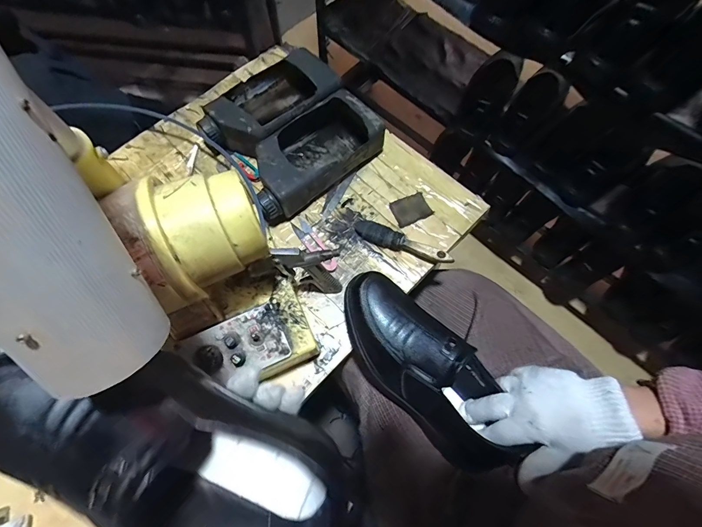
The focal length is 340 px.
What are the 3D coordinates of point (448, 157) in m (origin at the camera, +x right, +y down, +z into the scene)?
(0.295, -0.321, 1.030)

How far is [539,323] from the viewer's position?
1.791 ft

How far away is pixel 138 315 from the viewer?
0.173 m

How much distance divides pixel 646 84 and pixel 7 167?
0.737 meters

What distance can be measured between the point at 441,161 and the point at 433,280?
61.6cm

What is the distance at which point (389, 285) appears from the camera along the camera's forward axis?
1.421 feet

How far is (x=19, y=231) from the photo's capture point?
0.428 ft

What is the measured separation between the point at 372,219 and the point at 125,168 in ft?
1.332

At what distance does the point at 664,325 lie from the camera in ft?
2.527

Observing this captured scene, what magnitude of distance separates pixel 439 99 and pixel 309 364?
0.678 meters

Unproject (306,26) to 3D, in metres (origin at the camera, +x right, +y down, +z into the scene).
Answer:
(-0.182, -0.961, 1.379)

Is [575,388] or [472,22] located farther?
[472,22]

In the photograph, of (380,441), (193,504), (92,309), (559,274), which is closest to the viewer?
(92,309)

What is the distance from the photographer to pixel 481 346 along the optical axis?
48.7cm

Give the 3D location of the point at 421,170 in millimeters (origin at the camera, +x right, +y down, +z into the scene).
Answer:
(114, -151, 554)

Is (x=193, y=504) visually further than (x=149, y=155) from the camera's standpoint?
No

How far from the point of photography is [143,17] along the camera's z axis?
0.869m

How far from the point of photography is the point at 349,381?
487mm

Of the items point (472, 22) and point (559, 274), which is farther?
point (559, 274)

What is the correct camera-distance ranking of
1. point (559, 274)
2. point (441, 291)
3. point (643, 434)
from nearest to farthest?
point (643, 434) < point (441, 291) < point (559, 274)

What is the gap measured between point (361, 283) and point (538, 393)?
8.75 inches

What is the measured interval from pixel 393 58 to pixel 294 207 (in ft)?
1.962

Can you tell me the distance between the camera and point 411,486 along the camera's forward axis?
371 millimetres
